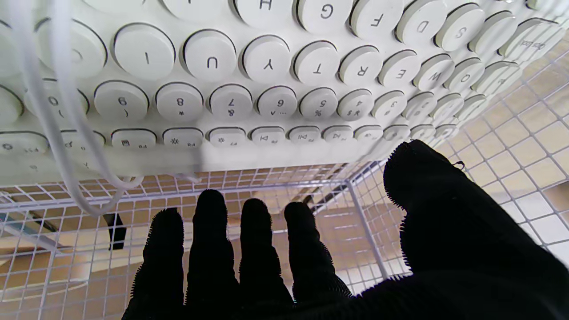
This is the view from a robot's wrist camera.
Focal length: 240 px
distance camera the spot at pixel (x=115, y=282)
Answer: 33.1 centimeters
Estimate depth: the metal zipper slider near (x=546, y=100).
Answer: I can't see the metal zipper slider here.
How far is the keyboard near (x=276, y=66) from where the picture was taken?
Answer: 8.4 centimeters
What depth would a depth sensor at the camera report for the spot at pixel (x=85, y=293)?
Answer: 31.5 centimeters
